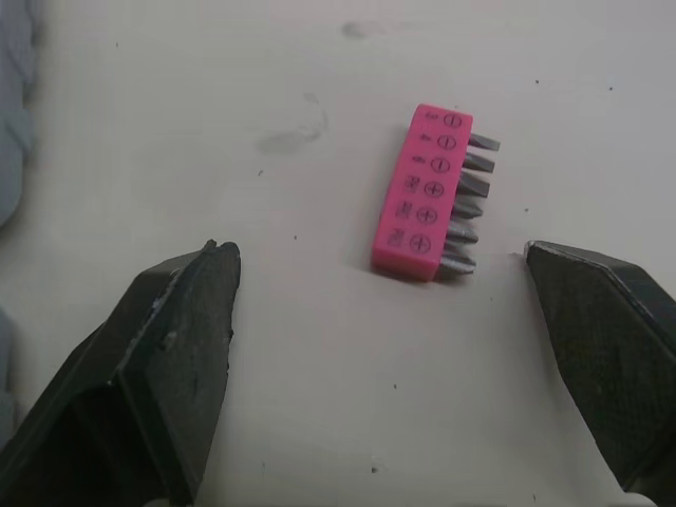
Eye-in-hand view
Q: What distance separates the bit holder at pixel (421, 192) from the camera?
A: The range from the camera to the bit holder at pixel (421, 192) is 10.0 cm.
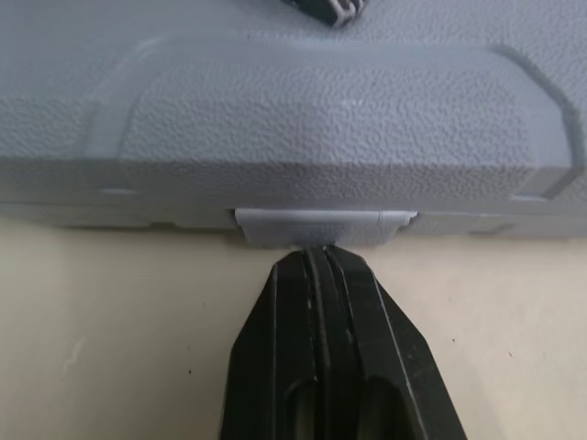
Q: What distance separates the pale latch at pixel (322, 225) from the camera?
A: The range from the camera to the pale latch at pixel (322, 225) is 7.7 cm.
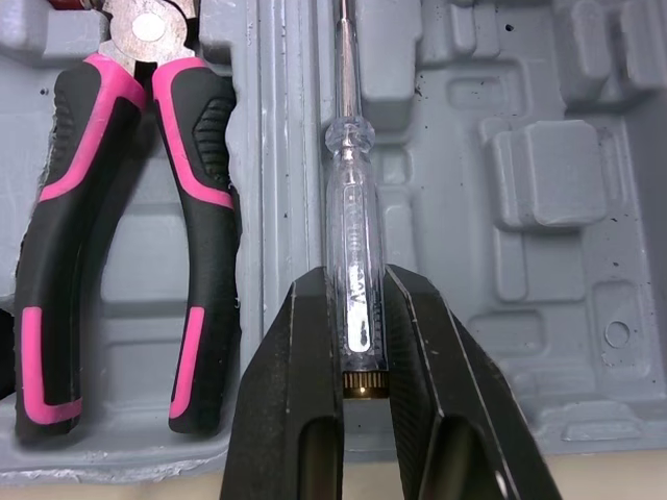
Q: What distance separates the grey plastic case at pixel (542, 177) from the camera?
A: The range from the camera to the grey plastic case at pixel (542, 177) is 11.2 cm.
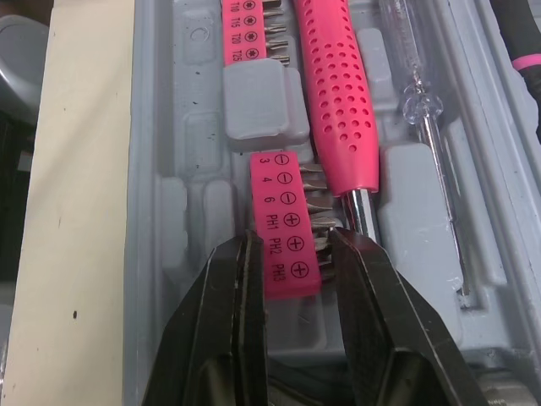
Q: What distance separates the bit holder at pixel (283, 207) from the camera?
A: The range from the camera to the bit holder at pixel (283, 207) is 10.4 cm.
